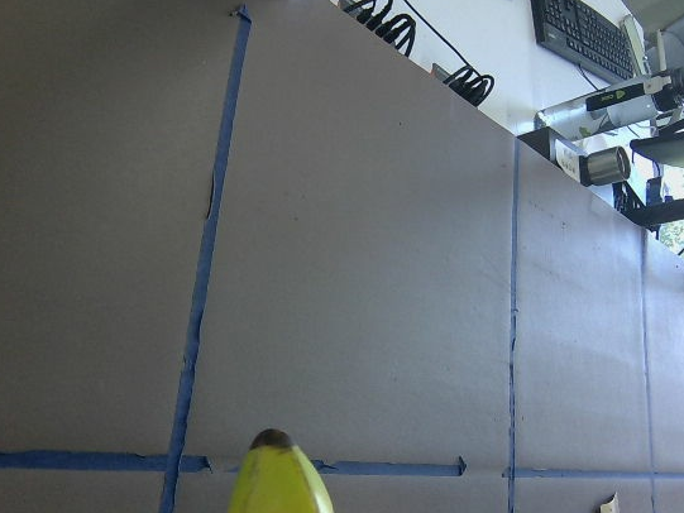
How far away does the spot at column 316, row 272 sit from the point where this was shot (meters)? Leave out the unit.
0.473
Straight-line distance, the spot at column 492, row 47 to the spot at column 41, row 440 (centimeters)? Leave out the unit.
85.0
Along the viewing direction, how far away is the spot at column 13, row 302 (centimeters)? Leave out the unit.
31.8
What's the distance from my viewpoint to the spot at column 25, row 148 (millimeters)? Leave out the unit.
334
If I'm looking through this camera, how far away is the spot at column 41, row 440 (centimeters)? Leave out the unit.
31.7
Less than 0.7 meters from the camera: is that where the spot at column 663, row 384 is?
no
